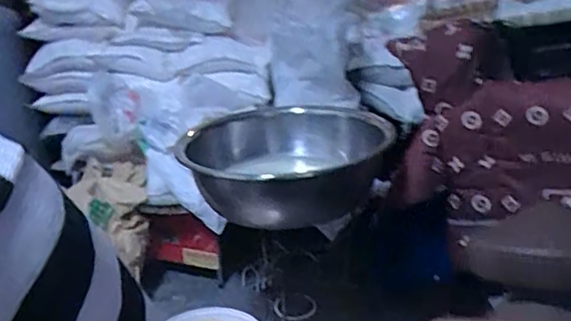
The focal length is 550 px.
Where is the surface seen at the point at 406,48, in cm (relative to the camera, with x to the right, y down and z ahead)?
(35.3, -32.8, 160.1)

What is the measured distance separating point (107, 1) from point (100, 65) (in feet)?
0.942

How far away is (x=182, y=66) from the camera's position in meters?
2.292

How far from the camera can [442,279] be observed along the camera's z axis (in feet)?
5.095

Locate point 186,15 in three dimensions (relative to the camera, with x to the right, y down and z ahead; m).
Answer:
(-0.419, -0.615, 2.327)

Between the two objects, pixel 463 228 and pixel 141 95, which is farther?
pixel 141 95

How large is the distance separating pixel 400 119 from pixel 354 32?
420mm

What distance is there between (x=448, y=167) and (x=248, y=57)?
1208 mm

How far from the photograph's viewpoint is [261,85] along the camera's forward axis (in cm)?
228.1

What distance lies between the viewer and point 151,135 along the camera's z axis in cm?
210.3

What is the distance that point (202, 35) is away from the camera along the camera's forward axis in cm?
226.9

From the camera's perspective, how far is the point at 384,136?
1.455 m

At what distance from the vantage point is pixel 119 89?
7.337ft

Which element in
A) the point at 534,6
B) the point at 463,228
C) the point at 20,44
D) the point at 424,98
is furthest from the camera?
the point at 20,44

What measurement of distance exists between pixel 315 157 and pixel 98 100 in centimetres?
107.9

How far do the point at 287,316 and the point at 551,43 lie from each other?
102.2 cm

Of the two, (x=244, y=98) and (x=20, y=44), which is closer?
(x=244, y=98)

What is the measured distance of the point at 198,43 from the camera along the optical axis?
2235 mm

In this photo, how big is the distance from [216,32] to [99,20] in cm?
55.2

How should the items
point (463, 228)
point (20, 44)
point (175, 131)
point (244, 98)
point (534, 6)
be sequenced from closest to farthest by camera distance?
point (534, 6) < point (463, 228) < point (175, 131) < point (244, 98) < point (20, 44)

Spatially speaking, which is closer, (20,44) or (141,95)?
(141,95)

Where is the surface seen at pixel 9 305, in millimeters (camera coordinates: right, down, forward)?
(-89, 47, 177)

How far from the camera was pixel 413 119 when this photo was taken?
6.504 feet
